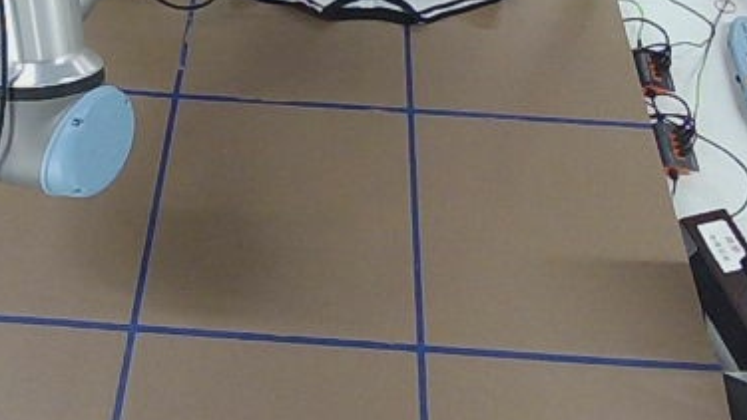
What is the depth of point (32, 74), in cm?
70.2
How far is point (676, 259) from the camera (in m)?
1.08
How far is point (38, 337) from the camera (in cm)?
101.5
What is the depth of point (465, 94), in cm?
126.1
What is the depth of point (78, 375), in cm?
98.6
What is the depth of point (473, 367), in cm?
99.3
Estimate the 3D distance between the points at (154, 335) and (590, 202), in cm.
68.7
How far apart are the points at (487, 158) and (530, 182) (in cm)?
7.6
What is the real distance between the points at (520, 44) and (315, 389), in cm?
72.0
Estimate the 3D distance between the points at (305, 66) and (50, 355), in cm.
62.3
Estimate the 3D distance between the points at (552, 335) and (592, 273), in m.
0.12
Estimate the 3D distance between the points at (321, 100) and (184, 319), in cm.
43.6
